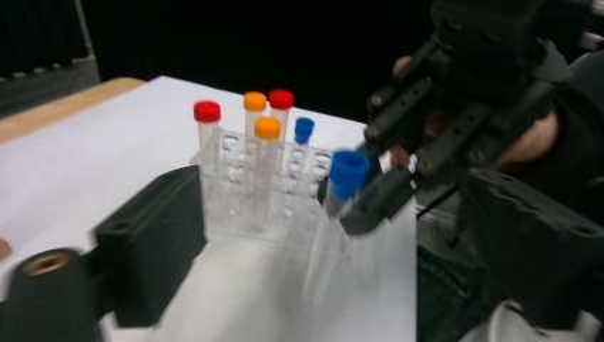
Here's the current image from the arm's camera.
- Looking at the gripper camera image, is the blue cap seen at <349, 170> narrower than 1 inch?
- Yes
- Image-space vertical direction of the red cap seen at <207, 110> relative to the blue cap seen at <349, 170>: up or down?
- Up
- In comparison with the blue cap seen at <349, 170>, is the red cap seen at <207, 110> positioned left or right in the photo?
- Left
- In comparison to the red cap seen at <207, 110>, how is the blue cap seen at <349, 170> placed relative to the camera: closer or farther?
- Closer
